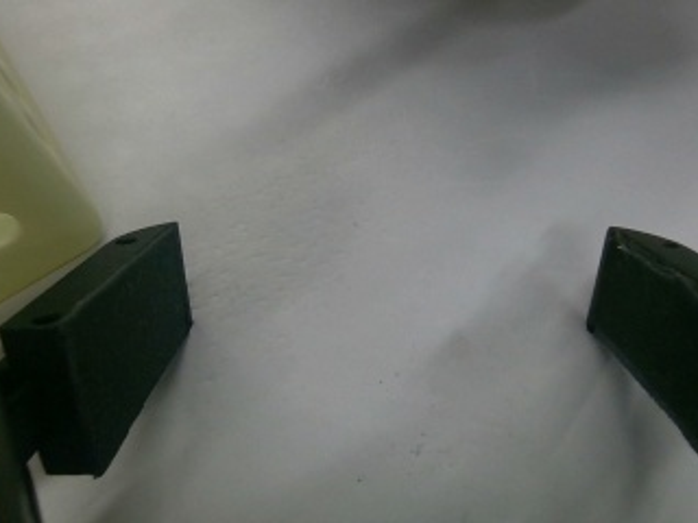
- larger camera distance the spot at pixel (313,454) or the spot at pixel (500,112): the spot at pixel (500,112)
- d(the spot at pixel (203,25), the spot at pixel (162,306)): 9.5 centimetres
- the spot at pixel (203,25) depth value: 13.8 centimetres
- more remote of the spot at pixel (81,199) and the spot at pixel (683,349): the spot at pixel (81,199)
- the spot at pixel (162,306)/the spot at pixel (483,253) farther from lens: the spot at pixel (483,253)
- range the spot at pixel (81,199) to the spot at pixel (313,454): 6.9 centimetres
